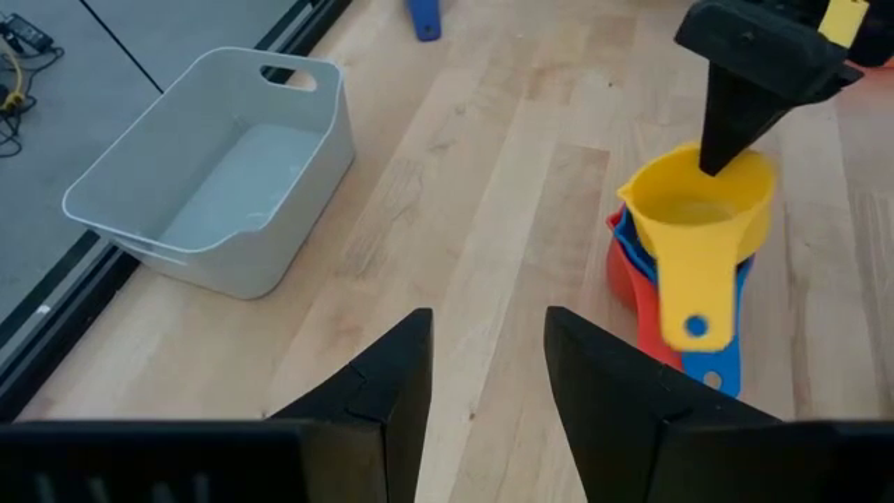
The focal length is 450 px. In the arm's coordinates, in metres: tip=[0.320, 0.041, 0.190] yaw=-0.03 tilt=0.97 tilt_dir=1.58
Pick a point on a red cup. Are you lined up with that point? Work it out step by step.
Red cup: at (632, 287)
Where the gripper would land if lowered straight down: (486, 480)
Gap right in the picture ≈ 0.099 m
Gap up in the picture ≈ 0.108 m
Picture right, in the arm's axes = (cos(yaw), sin(yaw)) = (cos(-0.03), sin(-0.03)) = (1.000, -0.030)
Picture up, in the arm's axes = (-sin(yaw), cos(yaw)) = (0.030, 1.000)
Move = gap right · picture right + gap up · picture up = 0.099 · (1.000, -0.030) + 0.108 · (0.030, 1.000) = (0.102, 0.105) m
Target = tip + move = (0.320, 0.041) + (0.102, 0.105) = (0.422, 0.146) m
Distance to move = √(0.102² + 0.105²) = 0.146 m
Lined up (within 0.02 m)? 0.146 ≥ 0.02, so no
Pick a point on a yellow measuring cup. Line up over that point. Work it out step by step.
Yellow measuring cup: at (700, 211)
Where the gripper would land if lowered straight down: (486, 480)
Gap right in the picture ≈ 0.142 m
Gap up in the picture ≈ 0.143 m
Picture right, in the arm's axes = (cos(yaw), sin(yaw)) = (cos(-0.03), sin(-0.03)) = (1.000, -0.030)
Picture up, in the arm's axes = (-sin(yaw), cos(yaw)) = (0.030, 1.000)
Move = gap right · picture right + gap up · picture up = 0.142 · (1.000, -0.030) + 0.143 · (0.030, 1.000) = (0.146, 0.139) m
Target = tip + move = (0.320, 0.041) + (0.146, 0.139) = (0.466, 0.180) m
Distance to move = √(0.146² + 0.139²) = 0.202 m
Already lined up (within 0.02 m)? 0.202 ≥ 0.02, so no
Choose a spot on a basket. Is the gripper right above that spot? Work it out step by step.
Basket: at (206, 190)
Where the gripper would land if lowered straight down: (486, 480)
Gap right in the picture ≈ -0.245 m
Gap up in the picture ≈ 0.240 m
Picture right, in the arm's axes = (cos(yaw), sin(yaw)) = (cos(-0.03), sin(-0.03)) = (1.000, -0.030)
Picture up, in the arm's axes = (-sin(yaw), cos(yaw)) = (0.030, 1.000)
Move = gap right · picture right + gap up · picture up = -0.245 · (1.000, -0.030) + 0.240 · (0.030, 1.000) = (-0.238, 0.247) m
Target = tip + move = (0.320, 0.041) + (-0.238, 0.247) = (0.082, 0.288) m
Distance to move = √((-0.238)² + 0.247²) = 0.343 m
Lined up (within 0.02 m)? 0.343 ≥ 0.02, so no
